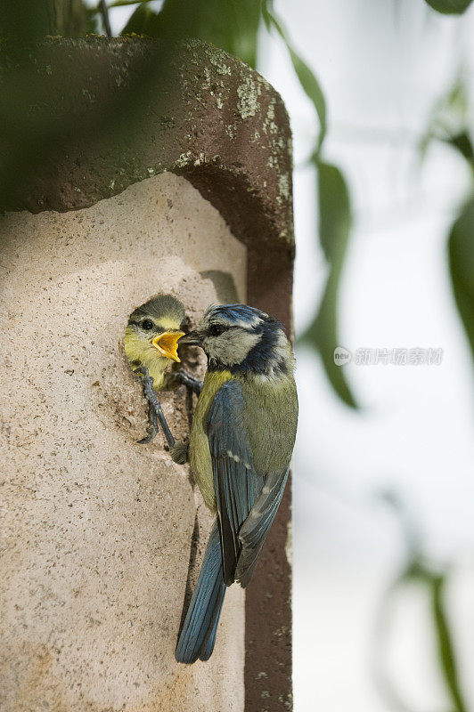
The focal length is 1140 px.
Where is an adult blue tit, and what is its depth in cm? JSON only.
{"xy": [236, 454], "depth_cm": 34.2}
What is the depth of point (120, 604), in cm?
32.6
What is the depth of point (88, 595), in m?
0.316
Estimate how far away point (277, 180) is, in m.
0.377
